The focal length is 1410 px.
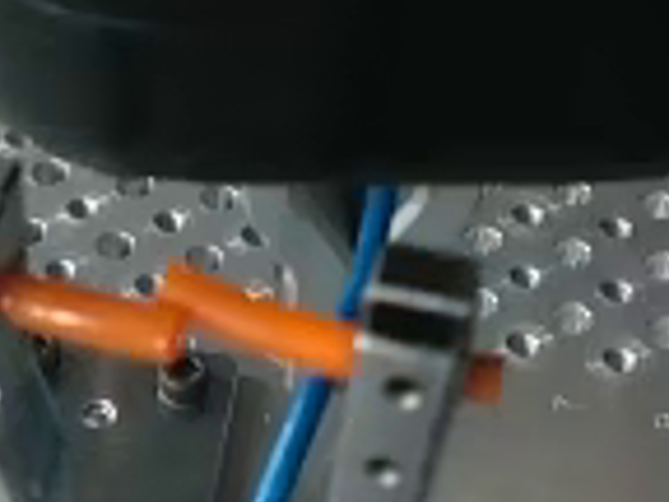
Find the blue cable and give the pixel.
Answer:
[285, 467]

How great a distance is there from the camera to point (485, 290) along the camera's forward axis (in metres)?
0.312

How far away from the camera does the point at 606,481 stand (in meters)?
0.280

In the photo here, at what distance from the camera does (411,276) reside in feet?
0.249

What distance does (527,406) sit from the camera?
29.1 centimetres

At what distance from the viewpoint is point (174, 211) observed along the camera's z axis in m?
0.318

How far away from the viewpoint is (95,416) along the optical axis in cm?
27.5

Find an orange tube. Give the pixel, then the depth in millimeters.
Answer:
[85,313], 79 millimeters

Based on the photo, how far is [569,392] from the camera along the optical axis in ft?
0.967

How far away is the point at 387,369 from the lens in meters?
0.075
